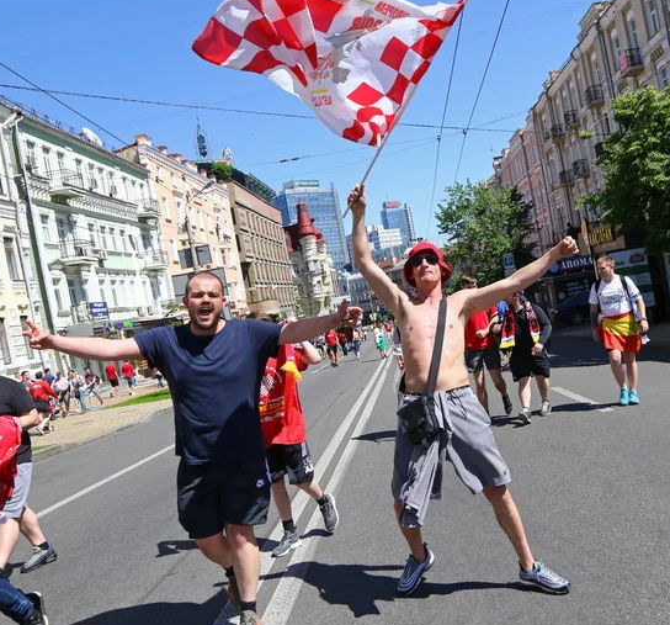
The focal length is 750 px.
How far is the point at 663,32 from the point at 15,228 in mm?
26964

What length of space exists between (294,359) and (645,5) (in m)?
29.0

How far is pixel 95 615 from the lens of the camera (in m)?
4.49

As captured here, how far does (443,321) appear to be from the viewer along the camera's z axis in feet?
13.4

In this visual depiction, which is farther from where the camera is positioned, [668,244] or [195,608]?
[668,244]

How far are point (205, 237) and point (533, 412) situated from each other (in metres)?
51.7

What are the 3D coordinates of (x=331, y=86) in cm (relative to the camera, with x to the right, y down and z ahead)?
(-2, -150, 498)

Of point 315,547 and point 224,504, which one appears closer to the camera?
point 224,504

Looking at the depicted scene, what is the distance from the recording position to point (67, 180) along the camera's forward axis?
37.0 meters

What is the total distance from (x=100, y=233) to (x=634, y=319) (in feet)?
116

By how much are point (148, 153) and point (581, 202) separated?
1363 inches

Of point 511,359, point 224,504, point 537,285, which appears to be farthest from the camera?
point 537,285

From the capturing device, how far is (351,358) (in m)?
39.7

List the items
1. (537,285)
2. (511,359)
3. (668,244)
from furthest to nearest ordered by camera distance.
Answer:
(537,285)
(668,244)
(511,359)

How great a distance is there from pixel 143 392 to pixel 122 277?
1225 centimetres

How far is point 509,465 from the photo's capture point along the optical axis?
6.96 metres

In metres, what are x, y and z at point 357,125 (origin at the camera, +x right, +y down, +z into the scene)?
(0.15, -1.20, 4.81)

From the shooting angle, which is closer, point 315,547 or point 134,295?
point 315,547

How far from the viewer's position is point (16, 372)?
95.4ft

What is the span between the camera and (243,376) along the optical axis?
3.82 metres

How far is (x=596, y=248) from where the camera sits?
104 feet

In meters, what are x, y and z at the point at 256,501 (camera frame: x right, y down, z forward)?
(-0.40, 0.97, 3.82)

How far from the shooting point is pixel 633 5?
98.1ft
